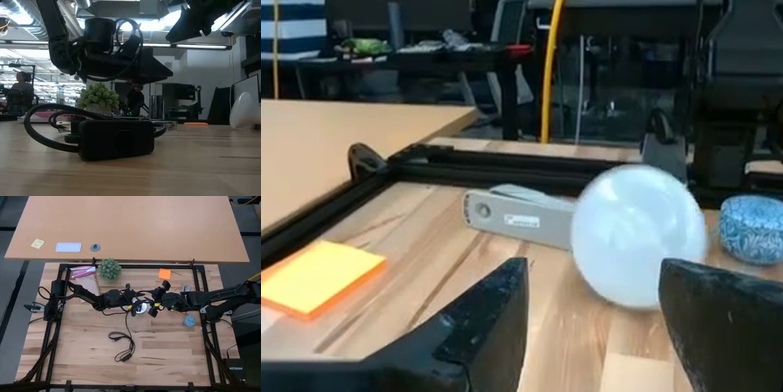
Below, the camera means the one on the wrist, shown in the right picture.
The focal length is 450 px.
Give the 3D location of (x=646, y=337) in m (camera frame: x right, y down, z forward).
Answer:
(0.079, 0.089, 0.274)

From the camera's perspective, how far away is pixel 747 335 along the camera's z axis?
0.233 ft

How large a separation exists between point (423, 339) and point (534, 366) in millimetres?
209

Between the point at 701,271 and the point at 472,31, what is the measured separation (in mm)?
2085

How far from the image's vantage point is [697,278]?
88 millimetres

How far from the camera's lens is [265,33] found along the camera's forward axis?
1.898m

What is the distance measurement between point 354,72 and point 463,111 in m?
1.160

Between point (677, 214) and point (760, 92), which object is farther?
point (760, 92)

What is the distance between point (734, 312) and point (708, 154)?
0.385 m

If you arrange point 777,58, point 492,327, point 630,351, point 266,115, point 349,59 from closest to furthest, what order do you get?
1. point 492,327
2. point 630,351
3. point 777,58
4. point 266,115
5. point 349,59

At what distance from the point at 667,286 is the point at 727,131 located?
0.359m

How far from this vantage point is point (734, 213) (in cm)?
34.6

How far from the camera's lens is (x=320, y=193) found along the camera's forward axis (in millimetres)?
518

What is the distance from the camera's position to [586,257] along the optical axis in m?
0.290

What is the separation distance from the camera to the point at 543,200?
1.308ft

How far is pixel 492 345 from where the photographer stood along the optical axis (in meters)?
0.067

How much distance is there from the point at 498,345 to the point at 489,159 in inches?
18.96

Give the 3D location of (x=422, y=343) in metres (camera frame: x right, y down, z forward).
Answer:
(-0.014, 0.021, 0.063)

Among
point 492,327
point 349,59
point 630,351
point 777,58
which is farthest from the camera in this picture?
point 349,59

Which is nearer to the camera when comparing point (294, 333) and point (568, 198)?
point (294, 333)

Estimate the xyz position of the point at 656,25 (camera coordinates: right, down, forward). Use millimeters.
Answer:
(228, -289, 741)

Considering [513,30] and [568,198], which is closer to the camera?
[568,198]

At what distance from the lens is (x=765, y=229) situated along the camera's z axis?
0.325 m
